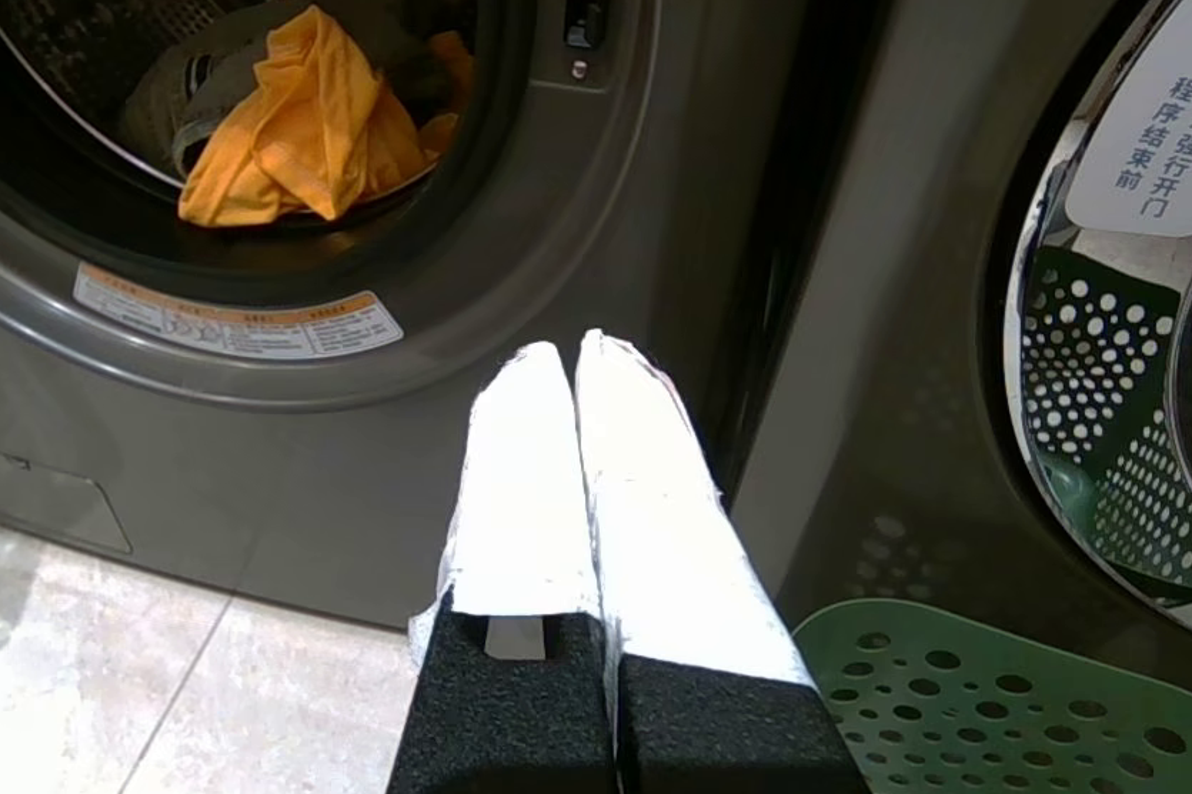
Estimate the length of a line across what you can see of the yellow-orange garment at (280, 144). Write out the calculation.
True size ≈ 17.0 cm
Edge pixels: (179, 211), (382, 79)
Size in the image = √((382 - 179)² + (211 - 79)²) = 242 px
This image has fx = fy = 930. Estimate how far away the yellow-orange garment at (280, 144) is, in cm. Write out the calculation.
Distance = focal length · true size / size in the image = 930 · 17.0 / 242 = 65.3 cm
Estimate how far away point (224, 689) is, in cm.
80.6
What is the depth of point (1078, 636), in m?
0.553
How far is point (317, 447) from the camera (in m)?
0.667
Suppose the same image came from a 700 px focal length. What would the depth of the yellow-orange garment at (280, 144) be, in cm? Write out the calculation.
Distance = focal length · true size / size in the image = 700 · 17.0 / 242 = 49.2 cm
